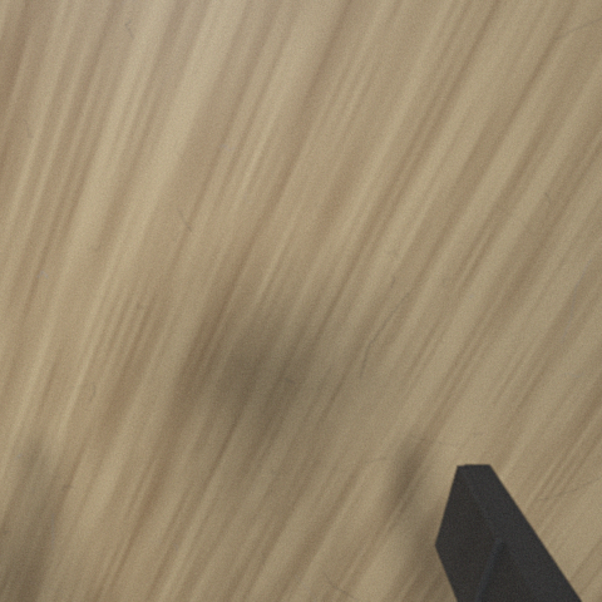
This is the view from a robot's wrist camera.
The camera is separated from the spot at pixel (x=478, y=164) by 128 millimeters.
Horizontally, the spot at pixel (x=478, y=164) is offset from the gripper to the right.
